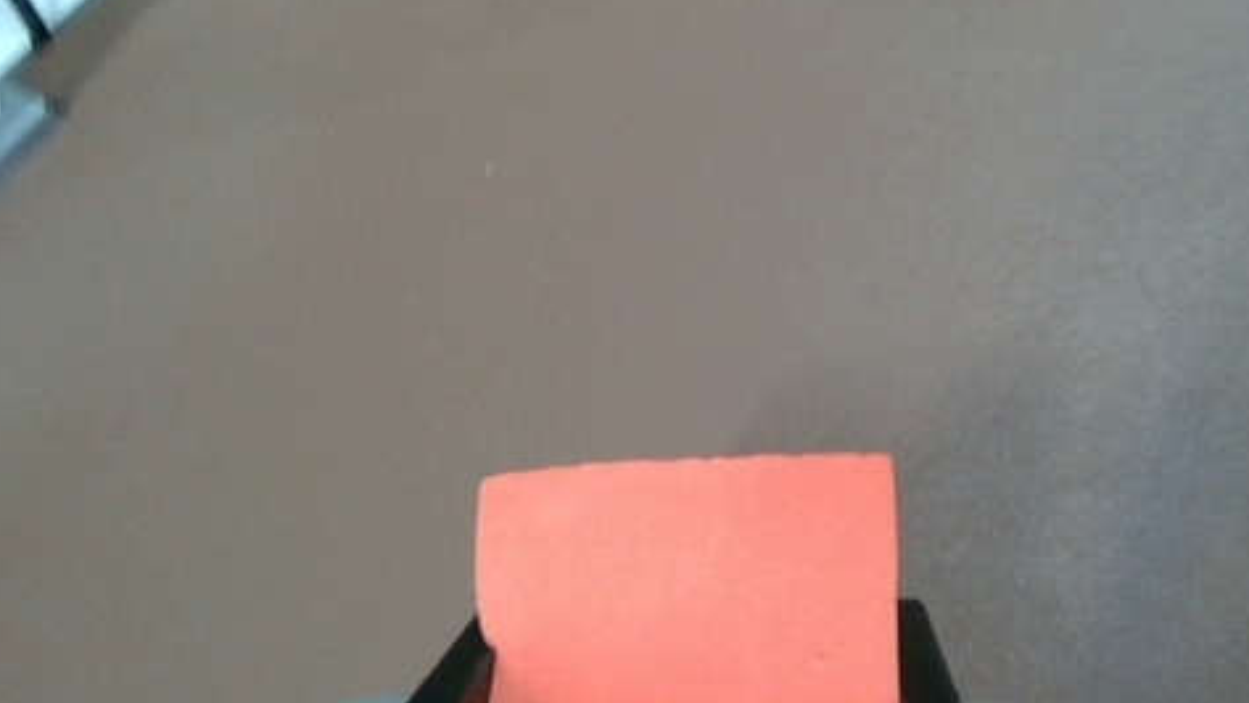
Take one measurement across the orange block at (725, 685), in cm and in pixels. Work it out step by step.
Real size ≈ 5.1 cm
Endpoints: (495, 685), (896, 685)
Size in pixels = 896 − 495 = 401 px
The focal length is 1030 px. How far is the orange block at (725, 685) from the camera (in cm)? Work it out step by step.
Depth = focal length × real size ÷ size in pixels = 1030 × 5.1 ÷ 401 = 13.1 cm
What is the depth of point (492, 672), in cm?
13.6
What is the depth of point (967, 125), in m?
0.254
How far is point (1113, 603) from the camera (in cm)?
19.1
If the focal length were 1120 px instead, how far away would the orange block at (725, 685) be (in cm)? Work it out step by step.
Depth = focal length × real size ÷ size in pixels = 1120 × 5.1 ÷ 401 = 14.2 cm
